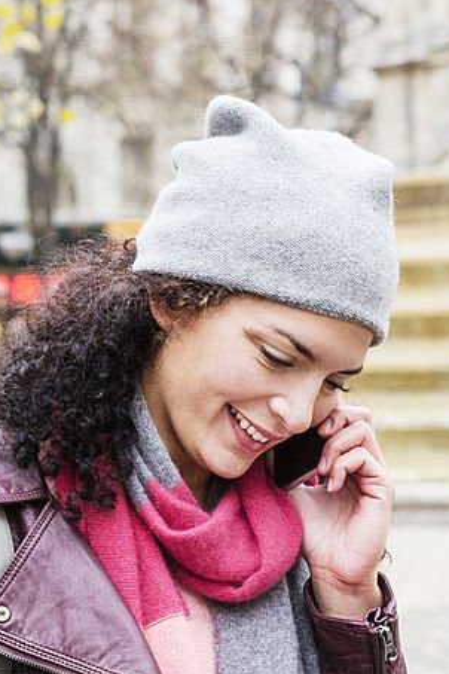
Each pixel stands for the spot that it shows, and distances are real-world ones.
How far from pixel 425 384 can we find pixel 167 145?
2740cm

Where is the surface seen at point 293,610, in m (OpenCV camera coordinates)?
(0.07, 0.29, 2.36)

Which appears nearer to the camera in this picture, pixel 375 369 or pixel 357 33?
pixel 375 369

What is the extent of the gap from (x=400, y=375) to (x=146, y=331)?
50.8 ft

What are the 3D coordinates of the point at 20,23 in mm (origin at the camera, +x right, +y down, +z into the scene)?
(-1360, -2081, 15054)

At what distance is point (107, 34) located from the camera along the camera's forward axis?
1619 inches

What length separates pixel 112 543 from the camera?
87.3 inches

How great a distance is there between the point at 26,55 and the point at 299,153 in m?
36.1

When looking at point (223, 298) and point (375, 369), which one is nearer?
point (223, 298)

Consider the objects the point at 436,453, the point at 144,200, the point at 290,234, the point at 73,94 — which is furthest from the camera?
the point at 144,200

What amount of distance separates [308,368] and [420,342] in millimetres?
15929

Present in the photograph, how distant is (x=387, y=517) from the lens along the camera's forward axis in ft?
7.74

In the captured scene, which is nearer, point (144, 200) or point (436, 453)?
point (436, 453)

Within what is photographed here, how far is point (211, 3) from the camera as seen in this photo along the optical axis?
4910cm

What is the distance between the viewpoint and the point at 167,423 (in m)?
2.35

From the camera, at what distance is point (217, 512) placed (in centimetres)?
227

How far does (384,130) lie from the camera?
21.8m

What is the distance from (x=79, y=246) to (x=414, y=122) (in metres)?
19.3

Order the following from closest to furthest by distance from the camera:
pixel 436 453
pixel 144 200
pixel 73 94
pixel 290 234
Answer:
pixel 290 234 < pixel 436 453 < pixel 73 94 < pixel 144 200

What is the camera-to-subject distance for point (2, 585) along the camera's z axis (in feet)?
7.00

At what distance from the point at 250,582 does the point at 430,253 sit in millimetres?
16510

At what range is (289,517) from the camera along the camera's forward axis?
2.36m

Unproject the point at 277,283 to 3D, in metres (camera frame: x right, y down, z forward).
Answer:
(0.05, -0.05, 2.20)
